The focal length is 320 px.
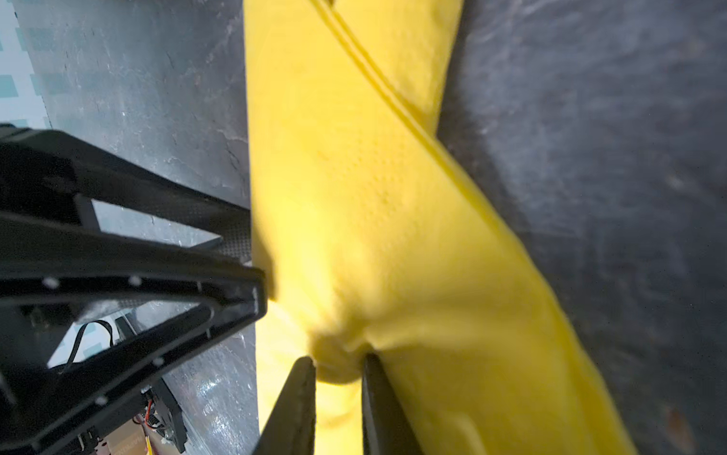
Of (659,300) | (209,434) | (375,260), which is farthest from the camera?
(209,434)

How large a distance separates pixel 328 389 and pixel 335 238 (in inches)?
1.93

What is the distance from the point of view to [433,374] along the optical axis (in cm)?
7.8

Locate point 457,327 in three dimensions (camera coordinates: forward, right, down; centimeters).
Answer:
(7.0, 1.9, 1.9)

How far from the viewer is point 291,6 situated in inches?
2.46

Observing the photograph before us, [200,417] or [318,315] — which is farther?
[200,417]

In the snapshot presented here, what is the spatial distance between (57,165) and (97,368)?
5.8 cm

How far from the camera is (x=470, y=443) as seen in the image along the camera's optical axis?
0.078 meters

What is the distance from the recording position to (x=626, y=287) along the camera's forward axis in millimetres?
55

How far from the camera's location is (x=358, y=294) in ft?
0.269

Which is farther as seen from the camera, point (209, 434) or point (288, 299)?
point (209, 434)

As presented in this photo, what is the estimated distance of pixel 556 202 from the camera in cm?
5.6

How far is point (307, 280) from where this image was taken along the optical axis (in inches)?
3.51

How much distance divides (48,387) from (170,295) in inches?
1.70

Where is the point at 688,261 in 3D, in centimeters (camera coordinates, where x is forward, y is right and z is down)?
(4.9, 4.5, 0.4)

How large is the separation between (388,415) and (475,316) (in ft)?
0.092

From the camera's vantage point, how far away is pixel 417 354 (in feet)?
0.258

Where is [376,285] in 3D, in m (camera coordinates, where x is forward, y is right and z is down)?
(0.078, 0.003, 0.012)

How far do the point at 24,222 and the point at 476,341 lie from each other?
3.97 inches

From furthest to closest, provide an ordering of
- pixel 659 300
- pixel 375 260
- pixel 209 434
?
pixel 209 434 → pixel 375 260 → pixel 659 300

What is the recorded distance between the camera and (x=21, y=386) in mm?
76

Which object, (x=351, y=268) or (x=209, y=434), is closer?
(x=351, y=268)

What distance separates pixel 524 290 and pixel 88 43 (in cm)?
28.1
